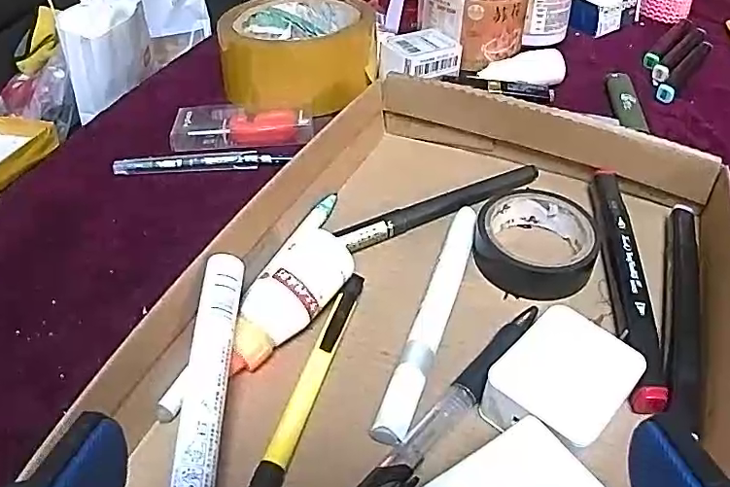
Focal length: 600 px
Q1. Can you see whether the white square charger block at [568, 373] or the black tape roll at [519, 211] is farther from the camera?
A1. The black tape roll.

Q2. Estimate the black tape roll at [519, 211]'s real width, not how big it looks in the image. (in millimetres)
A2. ~56 millimetres.

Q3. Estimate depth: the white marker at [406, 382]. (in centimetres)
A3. ~21.7 centimetres.

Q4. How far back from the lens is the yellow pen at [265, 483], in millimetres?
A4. ~191 millimetres.

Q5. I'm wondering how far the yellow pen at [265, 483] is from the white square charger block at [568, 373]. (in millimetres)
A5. ~112 millimetres.

